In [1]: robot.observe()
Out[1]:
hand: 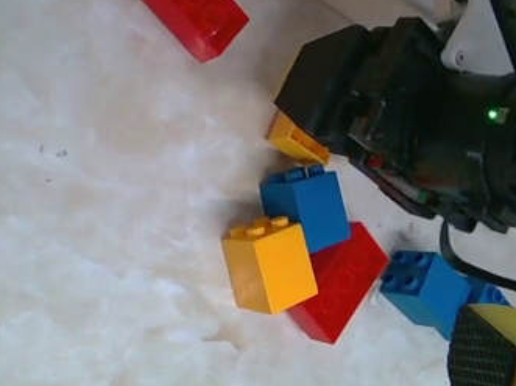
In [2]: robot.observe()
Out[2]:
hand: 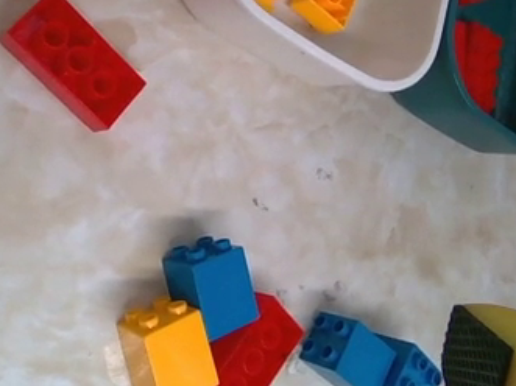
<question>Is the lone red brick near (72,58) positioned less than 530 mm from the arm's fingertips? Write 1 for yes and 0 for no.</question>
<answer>1</answer>
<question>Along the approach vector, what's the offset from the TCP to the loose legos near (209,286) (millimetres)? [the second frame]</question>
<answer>161 mm</answer>
